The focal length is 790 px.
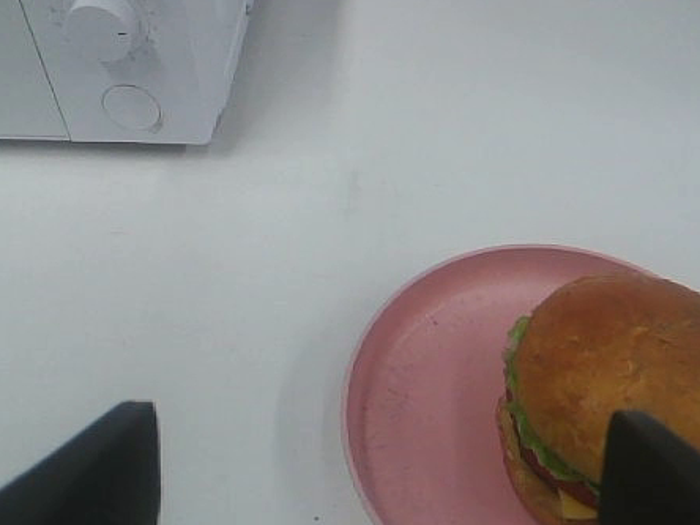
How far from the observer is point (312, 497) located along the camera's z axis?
375mm

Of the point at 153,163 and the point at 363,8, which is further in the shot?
the point at 363,8

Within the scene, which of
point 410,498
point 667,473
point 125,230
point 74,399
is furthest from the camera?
point 125,230

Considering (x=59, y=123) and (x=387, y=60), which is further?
(x=387, y=60)

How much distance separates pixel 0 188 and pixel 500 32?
1.285 ft

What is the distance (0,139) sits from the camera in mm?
556

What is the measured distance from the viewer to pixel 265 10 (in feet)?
2.18

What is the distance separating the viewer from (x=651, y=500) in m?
0.10

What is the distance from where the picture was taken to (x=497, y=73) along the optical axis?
1.969 ft

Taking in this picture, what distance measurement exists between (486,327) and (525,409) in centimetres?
12.1

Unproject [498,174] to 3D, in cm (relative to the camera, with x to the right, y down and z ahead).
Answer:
(10.0, -5.9, 52.3)

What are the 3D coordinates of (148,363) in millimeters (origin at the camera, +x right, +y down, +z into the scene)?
(-107, 54, 430)

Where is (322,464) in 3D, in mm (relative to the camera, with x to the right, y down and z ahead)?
(-13, 98, 385)

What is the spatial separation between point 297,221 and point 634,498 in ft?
1.32

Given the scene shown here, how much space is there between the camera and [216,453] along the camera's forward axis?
392 mm

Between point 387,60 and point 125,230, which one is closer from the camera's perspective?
point 125,230

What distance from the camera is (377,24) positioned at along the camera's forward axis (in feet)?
2.13

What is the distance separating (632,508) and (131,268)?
1.333 feet

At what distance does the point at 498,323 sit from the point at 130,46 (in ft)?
0.85

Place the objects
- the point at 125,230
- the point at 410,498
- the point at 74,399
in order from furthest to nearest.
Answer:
the point at 125,230 > the point at 74,399 > the point at 410,498

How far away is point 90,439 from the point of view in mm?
101

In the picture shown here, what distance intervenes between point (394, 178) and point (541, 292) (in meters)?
0.14

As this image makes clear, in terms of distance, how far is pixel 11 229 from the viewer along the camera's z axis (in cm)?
50.1
